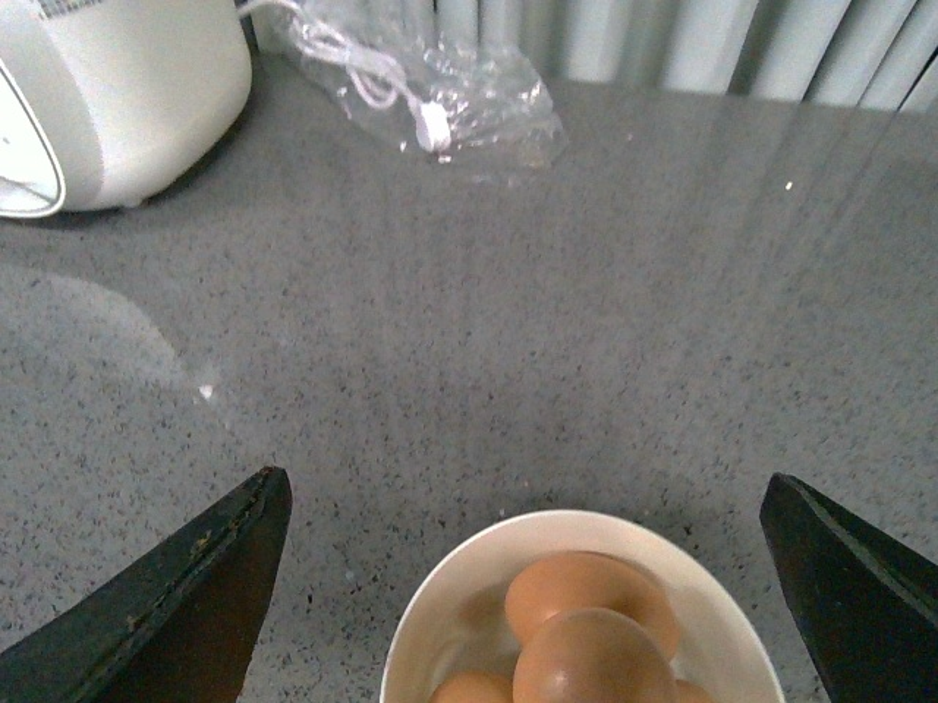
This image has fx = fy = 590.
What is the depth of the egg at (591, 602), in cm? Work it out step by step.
Actual size ≈ 5.3 cm
Edge pixels: (507, 594), (671, 610)
Apparent size = √((671 - 507)² + (610 - 594)²) = 165 px
Depth = focal length × actual size / apparent size = 590 × 5.3 / 165 = 19.0 cm
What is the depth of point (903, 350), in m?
0.315
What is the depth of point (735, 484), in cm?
26.1
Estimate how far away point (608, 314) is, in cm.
32.8
